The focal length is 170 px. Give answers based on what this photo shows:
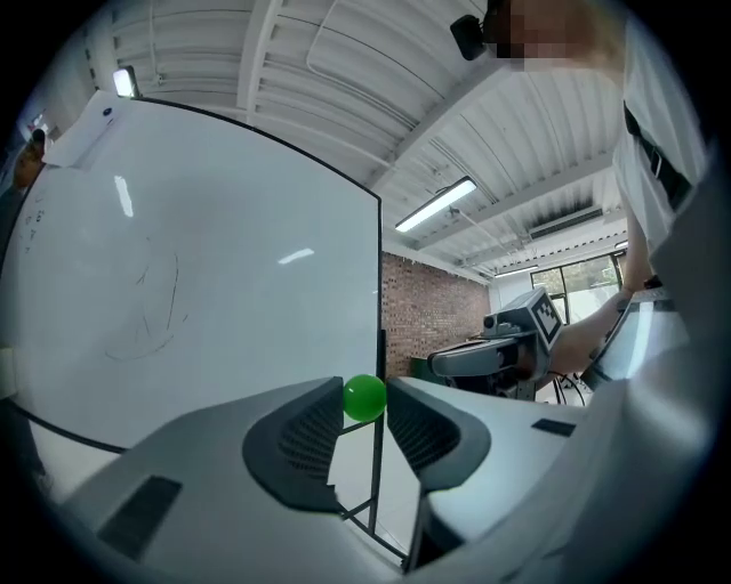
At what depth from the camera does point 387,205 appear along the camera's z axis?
3.03 m

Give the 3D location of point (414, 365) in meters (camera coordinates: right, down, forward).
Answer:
(0.998, 1.667, 3.479)

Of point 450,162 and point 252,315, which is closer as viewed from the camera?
point 252,315

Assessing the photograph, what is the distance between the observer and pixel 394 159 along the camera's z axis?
190.6 centimetres

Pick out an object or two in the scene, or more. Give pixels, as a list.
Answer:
- whiteboard [206,274]
- small green ball magnet [363,397]

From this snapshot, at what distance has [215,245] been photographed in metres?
0.36

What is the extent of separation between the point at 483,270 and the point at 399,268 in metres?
3.28

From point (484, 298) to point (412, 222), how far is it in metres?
4.83

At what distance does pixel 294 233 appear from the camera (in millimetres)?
524

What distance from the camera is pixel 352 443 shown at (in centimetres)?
81.4

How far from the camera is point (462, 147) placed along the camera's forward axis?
5.614 ft

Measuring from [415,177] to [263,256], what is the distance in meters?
2.65

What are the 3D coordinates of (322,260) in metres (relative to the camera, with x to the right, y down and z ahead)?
(-0.157, -0.098, 0.585)

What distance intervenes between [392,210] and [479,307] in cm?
457.2

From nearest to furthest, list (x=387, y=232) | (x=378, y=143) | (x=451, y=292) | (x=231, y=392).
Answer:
(x=231, y=392) → (x=378, y=143) → (x=387, y=232) → (x=451, y=292)

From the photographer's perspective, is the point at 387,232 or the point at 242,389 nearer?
the point at 242,389

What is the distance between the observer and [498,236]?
3617 mm

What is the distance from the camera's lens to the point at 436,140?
1.68m
